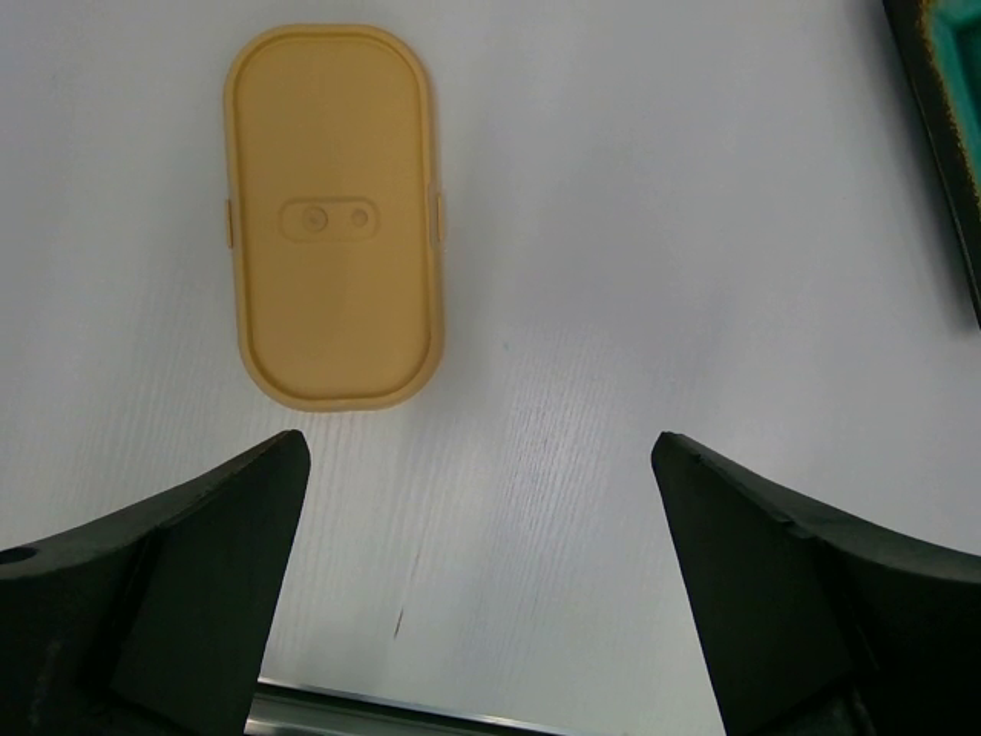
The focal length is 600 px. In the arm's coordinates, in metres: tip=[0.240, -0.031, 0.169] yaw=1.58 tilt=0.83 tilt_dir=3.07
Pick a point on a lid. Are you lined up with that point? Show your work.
Lid: at (334, 206)
Where the gripper would land if lowered vertically: (461, 398)
Error right in the image ≈ -0.063 m
Error up in the image ≈ 0.095 m
Image right, in the arm's axes = (cos(yaw), sin(yaw)) = (cos(1.58), sin(1.58)) = (-0.009, 1.000)
Image up, in the arm's axes = (-sin(yaw), cos(yaw)) = (-1.000, -0.009)
Move = error right * image right + error up * image up = -0.063 * (-0.009, 1.000) + 0.095 * (-1.000, -0.009) = (-0.094, -0.064) m
New position = tip + move = (0.240, -0.031) + (-0.094, -0.064) = (0.146, -0.095) m
Distance to move = sqrt((-0.094)^2 + (-0.064)^2) = 0.114 m
Lined up (within 0.02 m)? 0.114 >= 0.02, so no
